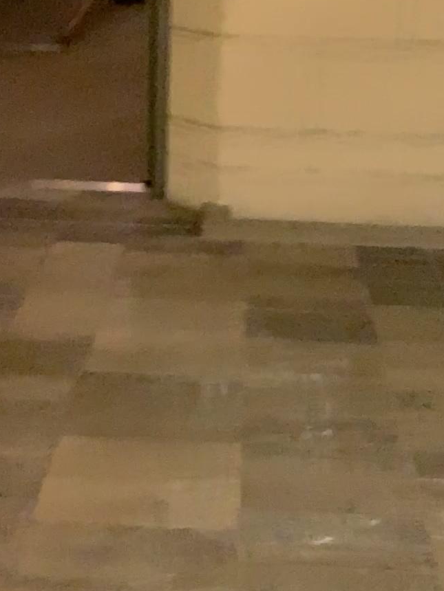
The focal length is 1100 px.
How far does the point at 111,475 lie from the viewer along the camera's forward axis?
290 centimetres

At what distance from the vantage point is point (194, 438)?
3.09m

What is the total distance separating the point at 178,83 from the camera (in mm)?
4860

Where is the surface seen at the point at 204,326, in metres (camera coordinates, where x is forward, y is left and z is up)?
(3.80, 0.06, -0.10)

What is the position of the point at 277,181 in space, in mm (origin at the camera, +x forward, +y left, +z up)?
(4916, -246, 508)

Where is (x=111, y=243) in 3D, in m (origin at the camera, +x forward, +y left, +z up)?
(4.52, 0.45, 0.21)

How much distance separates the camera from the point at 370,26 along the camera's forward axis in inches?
183

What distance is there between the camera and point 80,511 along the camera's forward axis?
2.74 metres

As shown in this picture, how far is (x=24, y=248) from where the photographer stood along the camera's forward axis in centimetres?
443

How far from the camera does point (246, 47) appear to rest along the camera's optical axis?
471 cm

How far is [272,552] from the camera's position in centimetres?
262

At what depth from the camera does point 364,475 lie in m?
2.95
